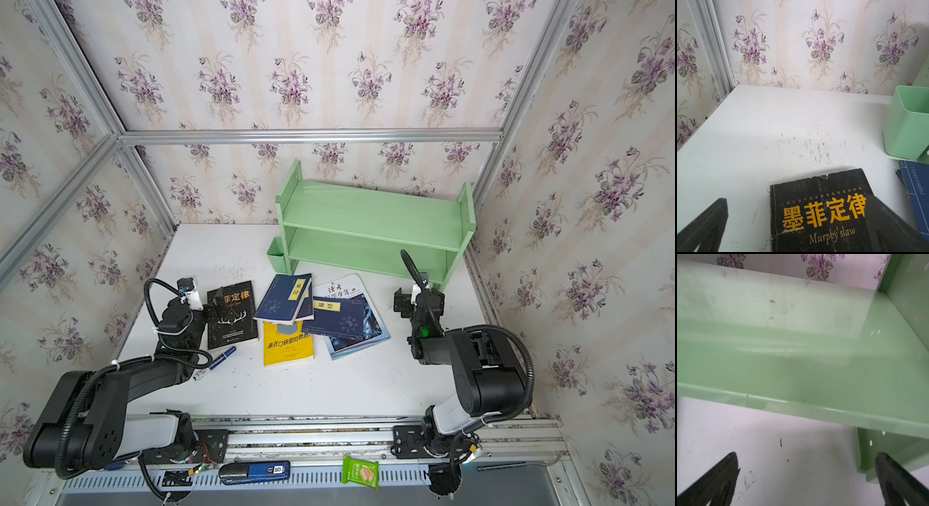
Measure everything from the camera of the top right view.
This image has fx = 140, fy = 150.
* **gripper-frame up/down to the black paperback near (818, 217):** Down 9.8 centimeters.
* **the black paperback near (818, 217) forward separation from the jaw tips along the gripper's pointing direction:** 5.3 centimeters.
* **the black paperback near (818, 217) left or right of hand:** Right.
